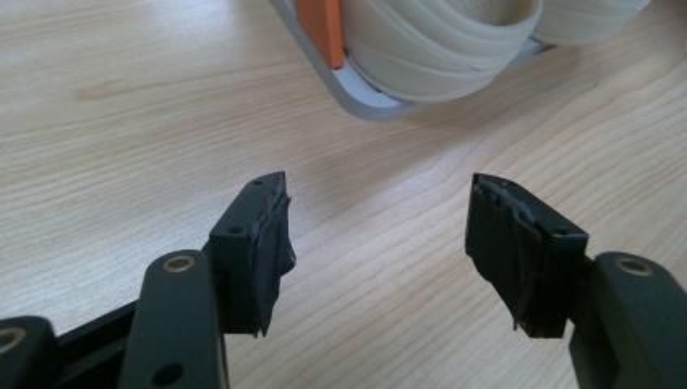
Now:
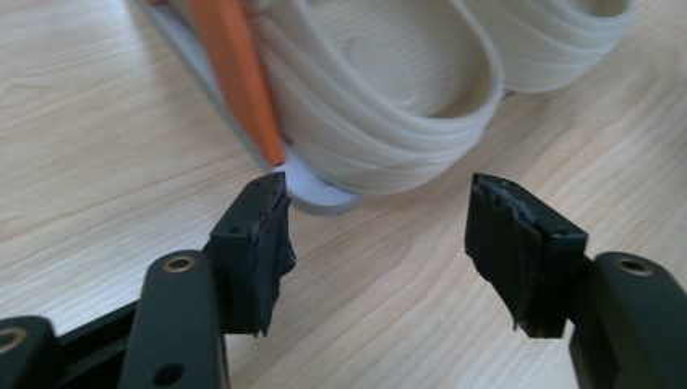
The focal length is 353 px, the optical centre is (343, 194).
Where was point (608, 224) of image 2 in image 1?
[621, 171]
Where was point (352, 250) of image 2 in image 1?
[391, 151]
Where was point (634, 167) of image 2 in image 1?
[652, 130]
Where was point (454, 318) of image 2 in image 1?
hidden
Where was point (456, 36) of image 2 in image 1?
out of view
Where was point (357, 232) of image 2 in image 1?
[396, 138]
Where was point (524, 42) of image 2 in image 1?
out of view
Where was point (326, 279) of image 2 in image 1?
[368, 170]
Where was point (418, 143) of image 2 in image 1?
[465, 44]
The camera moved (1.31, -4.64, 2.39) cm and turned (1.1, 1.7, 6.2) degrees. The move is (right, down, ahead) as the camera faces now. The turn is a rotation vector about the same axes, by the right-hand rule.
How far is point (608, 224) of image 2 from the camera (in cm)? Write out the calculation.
Match in image 1: (621, 171)
Lens distortion: small
Without the rotation = (621, 171) rotated by (-1.1, -1.7, -6.2) degrees = (600, 150)
Shift in y = 150 - 224 = -74 px
Pixels from centre = 150 - 194 = -44 px
Depth = (focal length × move down - pixels from centre × move ahead) / shift = (353 × (-4.64) - (-44) × 2.39) / (-74) = (-1637.92 - (-105.16)) / (-74) = -1532.76 / (-74) = 20.7 cm
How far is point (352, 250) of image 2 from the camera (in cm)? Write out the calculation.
Match in image 1: (391, 151)
Lens distortion: small
Without the rotation = (391, 151) rotated by (-1.1, -1.7, -6.2) degrees = (376, 154)
Shift in y = 154 - 250 = -96 px
Pixels from centre = 154 - 194 = -40 px
Depth = (focal length × move down - pixels from centre × move ahead) / shift = (353 × (-4.64) - (-40) × 2.39) / (-96) = (-1637.92 - (-95.6)) / (-96) = -1542.32 / (-96) = 16.1 cm
